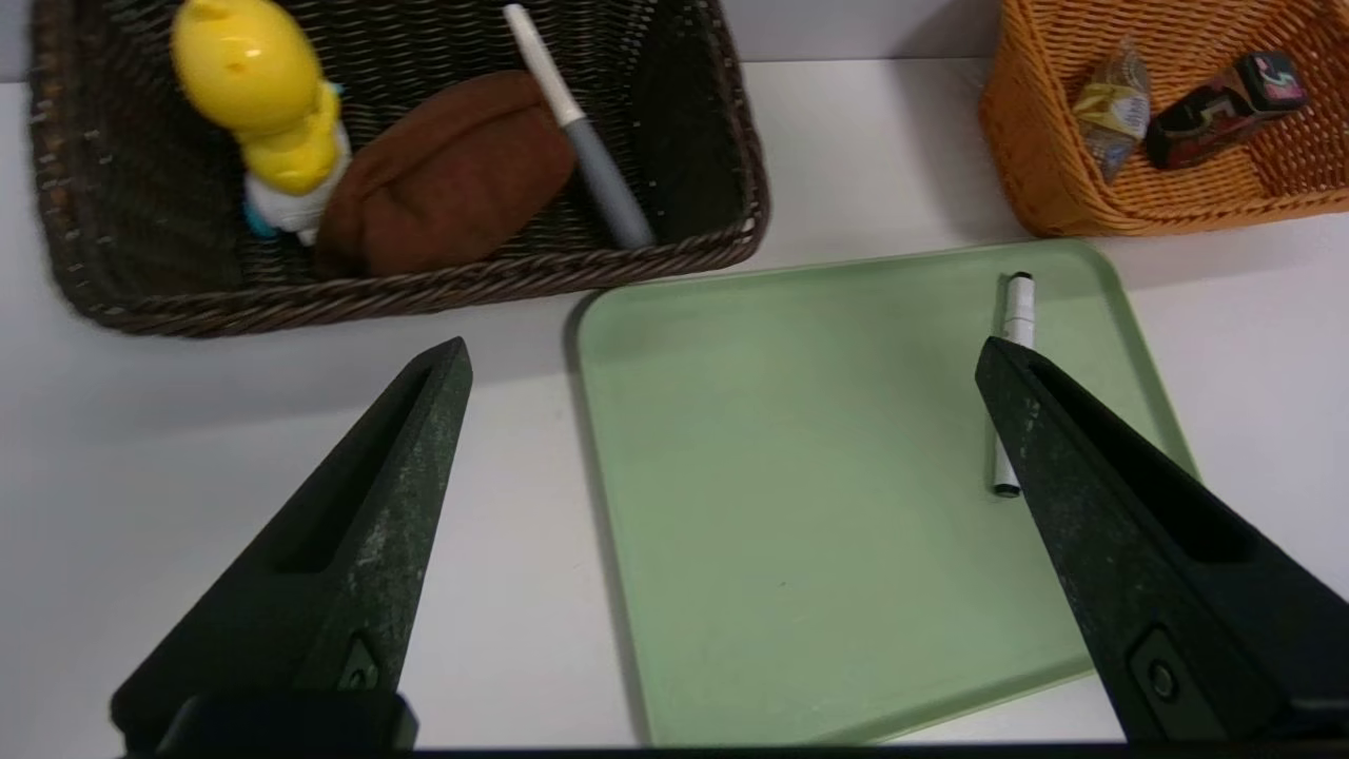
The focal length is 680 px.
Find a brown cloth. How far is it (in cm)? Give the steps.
Location: (451, 180)
Edge pixels: (318, 270), (552, 115)
Apparent size = √((552 - 318)² + (270 - 115)²) = 281 px
Real size ≈ 14.1 cm
Depth = focal length × real size / apparent size = 680 × 14.1 / 281 = 34.1 cm
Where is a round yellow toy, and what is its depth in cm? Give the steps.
Location: (246, 61)
Edge pixels: (230, 131), (328, 82)
Apparent size = √((328 - 230)² + (131 - 82)²) = 110 px
Real size ≈ 4.7 cm
Depth = focal length × real size / apparent size = 680 × 4.7 / 110 = 29.1 cm
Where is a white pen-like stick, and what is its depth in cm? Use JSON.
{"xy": [1018, 317], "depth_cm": 44.4}
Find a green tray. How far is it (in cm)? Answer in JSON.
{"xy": [849, 612], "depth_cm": 37.4}
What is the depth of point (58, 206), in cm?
25.8
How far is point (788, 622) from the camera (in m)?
0.367
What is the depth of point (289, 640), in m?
0.065
